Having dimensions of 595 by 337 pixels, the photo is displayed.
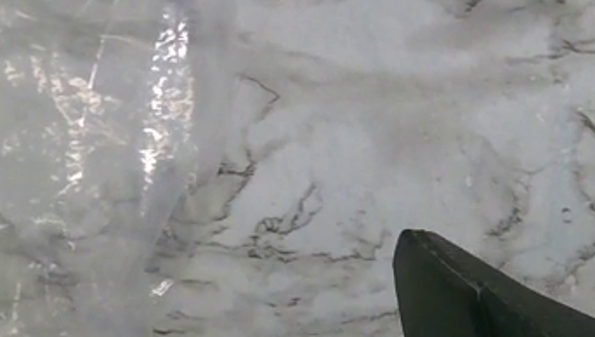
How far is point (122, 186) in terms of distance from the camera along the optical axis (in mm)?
267

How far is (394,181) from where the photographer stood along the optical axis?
28.6cm

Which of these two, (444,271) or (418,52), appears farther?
(418,52)

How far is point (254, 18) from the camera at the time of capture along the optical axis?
0.909 ft

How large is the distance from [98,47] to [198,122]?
0.05 metres

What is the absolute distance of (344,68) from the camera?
11.14 inches

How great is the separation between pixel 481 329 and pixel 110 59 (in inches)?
7.66

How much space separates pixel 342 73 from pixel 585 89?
0.10m

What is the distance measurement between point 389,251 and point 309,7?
9.5 centimetres

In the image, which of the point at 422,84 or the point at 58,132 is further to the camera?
the point at 422,84

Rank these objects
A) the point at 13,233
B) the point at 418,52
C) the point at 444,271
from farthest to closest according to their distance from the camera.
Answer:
the point at 418,52 → the point at 13,233 → the point at 444,271

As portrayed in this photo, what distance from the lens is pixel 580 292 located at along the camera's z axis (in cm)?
29.8

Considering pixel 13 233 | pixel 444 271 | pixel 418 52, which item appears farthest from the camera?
pixel 418 52

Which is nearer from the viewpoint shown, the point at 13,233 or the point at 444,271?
the point at 444,271

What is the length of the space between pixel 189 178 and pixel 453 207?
99 mm

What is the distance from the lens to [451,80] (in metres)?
0.29

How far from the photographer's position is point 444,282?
0.12 m

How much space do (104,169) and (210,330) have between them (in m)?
0.07

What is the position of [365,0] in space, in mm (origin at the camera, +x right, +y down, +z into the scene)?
(25, -63, 285)

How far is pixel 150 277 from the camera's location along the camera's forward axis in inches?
10.58

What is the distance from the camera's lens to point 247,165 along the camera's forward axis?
0.905 feet

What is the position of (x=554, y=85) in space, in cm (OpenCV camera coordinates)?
(9.7, -3.2, 29.8)

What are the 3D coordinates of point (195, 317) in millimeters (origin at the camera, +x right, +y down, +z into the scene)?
(-38, 54, 271)
